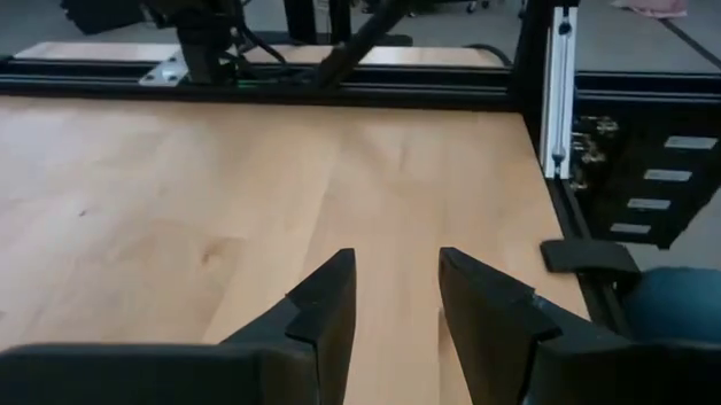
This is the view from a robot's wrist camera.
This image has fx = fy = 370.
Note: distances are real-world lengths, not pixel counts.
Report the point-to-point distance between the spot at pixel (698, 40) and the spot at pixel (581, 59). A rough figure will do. 91 centimetres
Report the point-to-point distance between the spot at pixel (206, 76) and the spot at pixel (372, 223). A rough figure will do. 28 centimetres
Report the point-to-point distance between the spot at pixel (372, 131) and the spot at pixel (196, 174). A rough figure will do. 18 centimetres
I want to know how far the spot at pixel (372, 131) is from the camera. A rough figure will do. 39 centimetres
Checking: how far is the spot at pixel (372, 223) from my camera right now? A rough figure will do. 29 centimetres
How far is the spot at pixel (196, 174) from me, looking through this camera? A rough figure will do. 34 centimetres
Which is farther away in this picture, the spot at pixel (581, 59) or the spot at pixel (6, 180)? the spot at pixel (581, 59)
